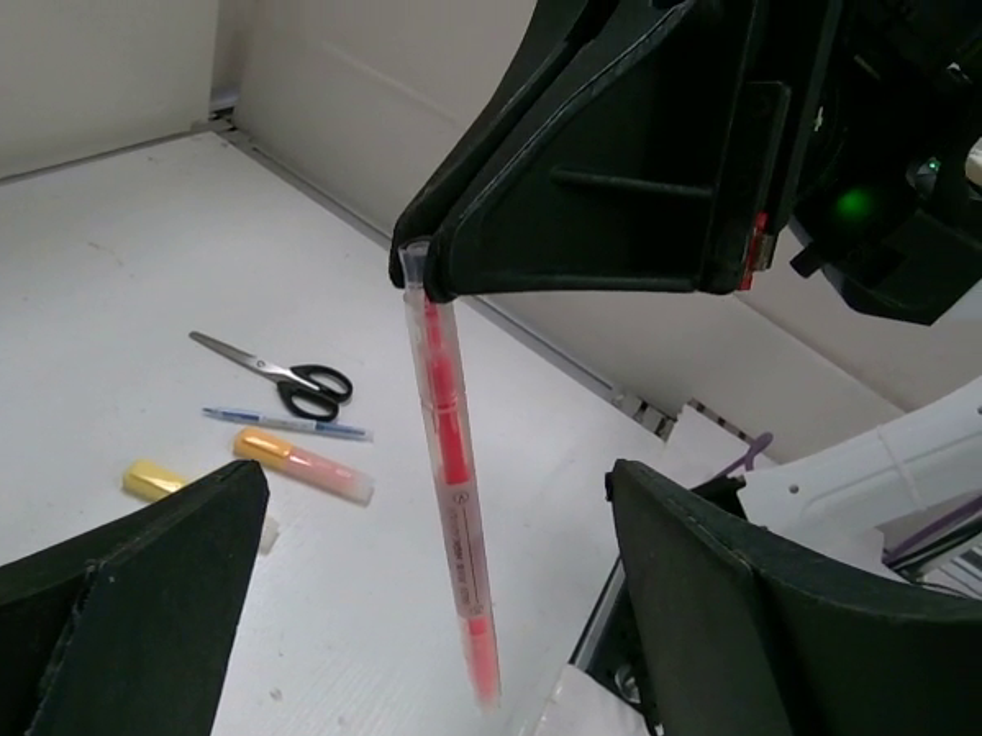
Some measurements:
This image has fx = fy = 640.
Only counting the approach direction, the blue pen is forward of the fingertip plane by 251 millimeters.
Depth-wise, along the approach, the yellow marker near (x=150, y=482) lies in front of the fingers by 167 millimeters.
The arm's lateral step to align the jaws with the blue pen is 184 millimeters to the left.
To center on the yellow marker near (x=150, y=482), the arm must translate left.
